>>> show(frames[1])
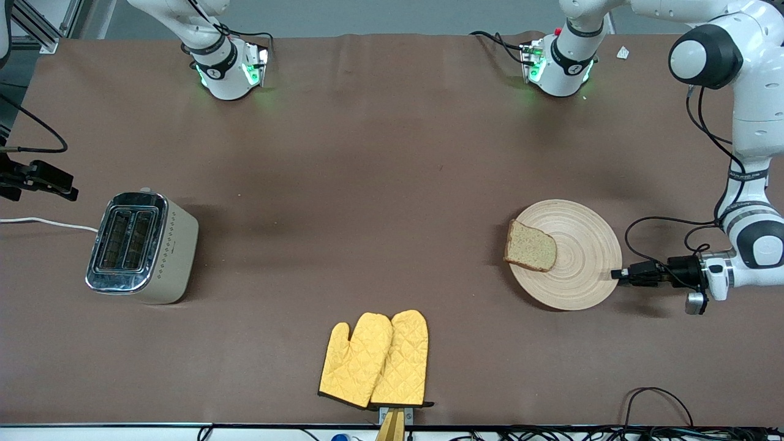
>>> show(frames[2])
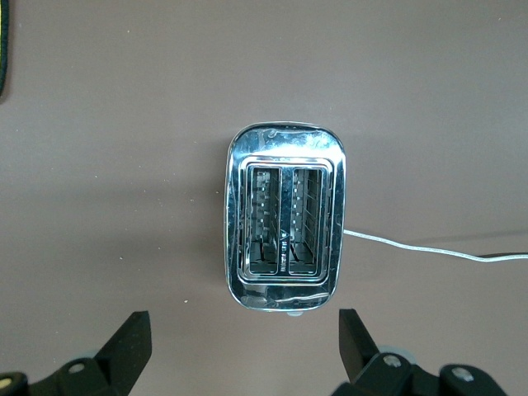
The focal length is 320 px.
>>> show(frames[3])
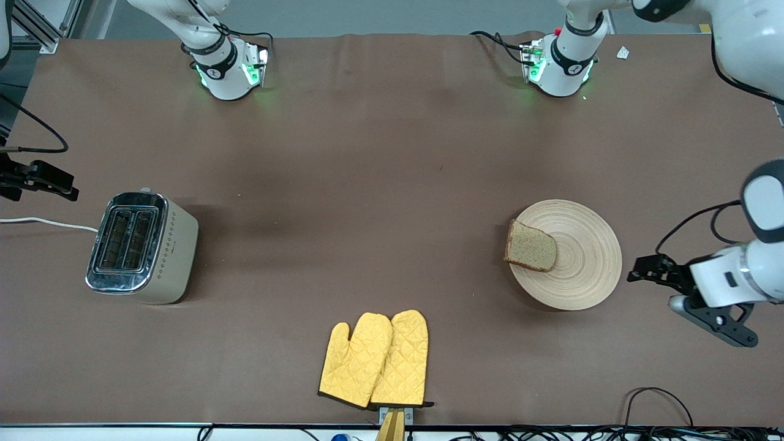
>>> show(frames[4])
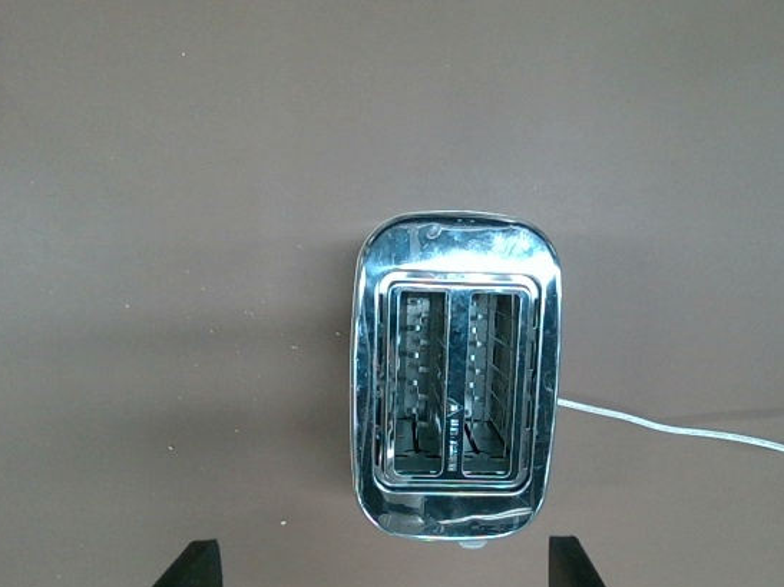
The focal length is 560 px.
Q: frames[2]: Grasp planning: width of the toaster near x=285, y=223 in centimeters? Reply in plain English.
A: I'd estimate 15.5 centimetres.
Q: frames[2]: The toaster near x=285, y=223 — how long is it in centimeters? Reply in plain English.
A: Looks like 24.6 centimetres.
